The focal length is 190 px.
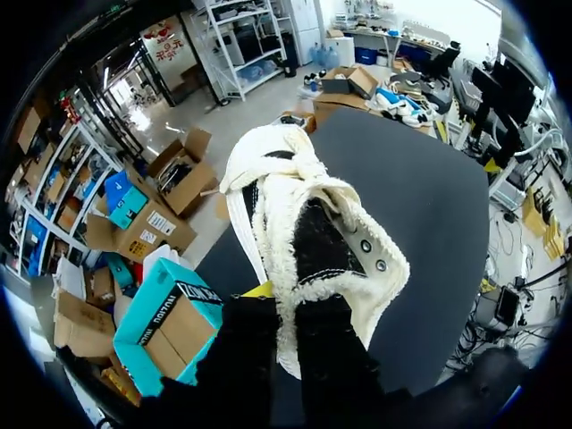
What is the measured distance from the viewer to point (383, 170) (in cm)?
49.6

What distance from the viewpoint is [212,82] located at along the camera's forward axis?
241.2 centimetres

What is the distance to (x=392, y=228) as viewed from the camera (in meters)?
0.407

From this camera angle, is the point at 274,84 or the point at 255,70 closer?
the point at 255,70

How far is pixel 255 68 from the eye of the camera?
2.418 m

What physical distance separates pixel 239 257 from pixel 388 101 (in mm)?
1249

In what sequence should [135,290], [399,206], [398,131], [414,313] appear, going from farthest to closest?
1. [135,290]
2. [398,131]
3. [399,206]
4. [414,313]

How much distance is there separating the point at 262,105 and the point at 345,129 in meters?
2.176

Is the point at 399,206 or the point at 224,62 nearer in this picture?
the point at 399,206

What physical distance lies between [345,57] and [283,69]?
3.932 feet

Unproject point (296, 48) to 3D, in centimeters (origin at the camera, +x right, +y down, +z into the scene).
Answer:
(16.4, -313.7, 267.4)

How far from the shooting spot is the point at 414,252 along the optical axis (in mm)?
363

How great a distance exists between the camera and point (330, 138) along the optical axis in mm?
612

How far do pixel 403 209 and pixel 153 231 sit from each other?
1.439 meters

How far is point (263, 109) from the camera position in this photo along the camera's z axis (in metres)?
2.277

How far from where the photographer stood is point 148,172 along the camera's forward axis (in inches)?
55.04

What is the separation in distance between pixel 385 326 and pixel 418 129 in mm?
1100

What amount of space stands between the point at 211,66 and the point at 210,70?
0.213 feet

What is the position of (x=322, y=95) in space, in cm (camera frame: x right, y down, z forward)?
(25.9, -86.6, 122.1)

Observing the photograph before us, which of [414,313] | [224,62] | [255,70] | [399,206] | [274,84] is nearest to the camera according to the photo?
[414,313]

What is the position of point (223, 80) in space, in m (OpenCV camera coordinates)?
(-1.045, -2.116, 2.438)

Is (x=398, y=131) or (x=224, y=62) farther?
(x=224, y=62)

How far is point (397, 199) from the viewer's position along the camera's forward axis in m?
0.440
